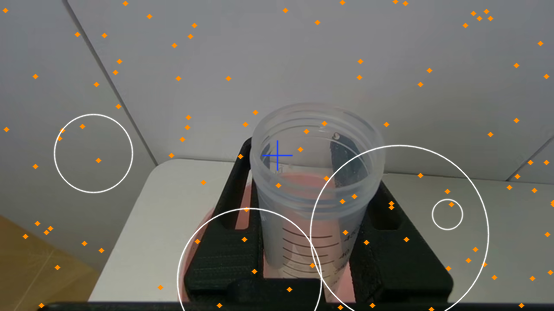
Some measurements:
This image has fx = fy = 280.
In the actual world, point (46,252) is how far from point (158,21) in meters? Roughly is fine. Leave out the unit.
1.26
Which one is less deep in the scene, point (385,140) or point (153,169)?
point (385,140)
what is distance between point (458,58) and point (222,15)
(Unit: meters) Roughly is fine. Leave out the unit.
0.18
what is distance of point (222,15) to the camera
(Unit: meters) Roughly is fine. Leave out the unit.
0.20
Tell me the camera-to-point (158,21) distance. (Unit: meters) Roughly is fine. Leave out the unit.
0.21
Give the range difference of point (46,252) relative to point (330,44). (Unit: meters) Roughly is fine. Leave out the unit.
0.85
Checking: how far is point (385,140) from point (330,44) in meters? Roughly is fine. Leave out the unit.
0.12
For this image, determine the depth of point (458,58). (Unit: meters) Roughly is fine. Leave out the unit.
0.21
